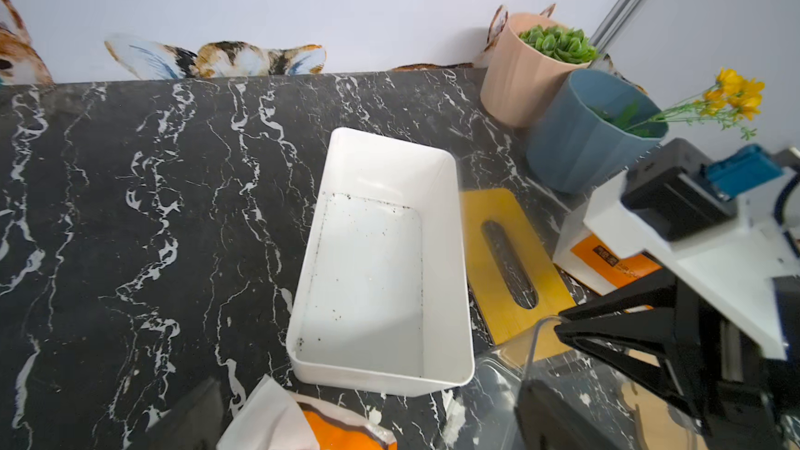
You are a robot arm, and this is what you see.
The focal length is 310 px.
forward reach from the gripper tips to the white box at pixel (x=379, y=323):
0.168 m
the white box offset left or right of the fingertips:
0.005 m to the right
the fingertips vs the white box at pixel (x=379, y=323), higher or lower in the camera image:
lower
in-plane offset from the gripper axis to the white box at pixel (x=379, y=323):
0.005 m to the right, then 0.134 m down
